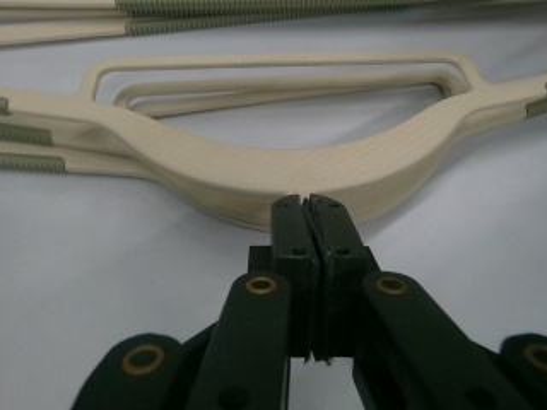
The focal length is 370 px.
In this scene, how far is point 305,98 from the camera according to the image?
170 mm

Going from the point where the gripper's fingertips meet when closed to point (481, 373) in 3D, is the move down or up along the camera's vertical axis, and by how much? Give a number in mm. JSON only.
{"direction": "down", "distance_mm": 17}

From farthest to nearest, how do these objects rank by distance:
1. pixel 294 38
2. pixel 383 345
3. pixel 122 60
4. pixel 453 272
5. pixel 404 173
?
pixel 294 38 > pixel 122 60 > pixel 453 272 > pixel 404 173 > pixel 383 345

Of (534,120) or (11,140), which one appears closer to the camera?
(11,140)

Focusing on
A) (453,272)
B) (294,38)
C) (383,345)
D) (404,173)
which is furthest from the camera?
(294,38)

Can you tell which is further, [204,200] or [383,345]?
[204,200]

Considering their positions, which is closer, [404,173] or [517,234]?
[404,173]

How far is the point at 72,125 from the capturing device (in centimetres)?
13.1

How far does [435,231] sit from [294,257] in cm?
9.3

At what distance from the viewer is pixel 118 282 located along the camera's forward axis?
0.438 feet

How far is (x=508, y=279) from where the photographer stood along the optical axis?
141mm

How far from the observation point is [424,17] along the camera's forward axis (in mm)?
195

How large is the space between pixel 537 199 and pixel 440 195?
0.04 m

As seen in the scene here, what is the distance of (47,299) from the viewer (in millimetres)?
130

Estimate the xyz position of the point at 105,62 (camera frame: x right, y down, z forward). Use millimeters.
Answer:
(-75, -63, 161)

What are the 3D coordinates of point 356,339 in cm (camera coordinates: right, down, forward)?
(1.7, 2.7, 7.5)

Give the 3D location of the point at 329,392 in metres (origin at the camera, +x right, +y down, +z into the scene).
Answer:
(0.018, 0.062, 0.123)

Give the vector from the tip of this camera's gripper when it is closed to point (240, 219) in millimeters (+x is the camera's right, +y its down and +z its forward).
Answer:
(-20, -1, 20)

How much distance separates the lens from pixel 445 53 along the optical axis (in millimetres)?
167

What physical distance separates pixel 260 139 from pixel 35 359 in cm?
11.7

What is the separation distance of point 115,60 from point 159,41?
0.093 feet

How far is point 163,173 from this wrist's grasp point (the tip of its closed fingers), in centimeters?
4.5

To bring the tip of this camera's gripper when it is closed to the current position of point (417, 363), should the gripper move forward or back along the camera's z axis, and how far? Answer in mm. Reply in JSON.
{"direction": "back", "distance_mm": 60}

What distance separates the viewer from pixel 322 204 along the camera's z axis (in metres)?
0.09

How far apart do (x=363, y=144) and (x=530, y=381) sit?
0.242 feet

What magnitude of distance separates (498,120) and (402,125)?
2.23 inches

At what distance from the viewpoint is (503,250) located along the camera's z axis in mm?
146
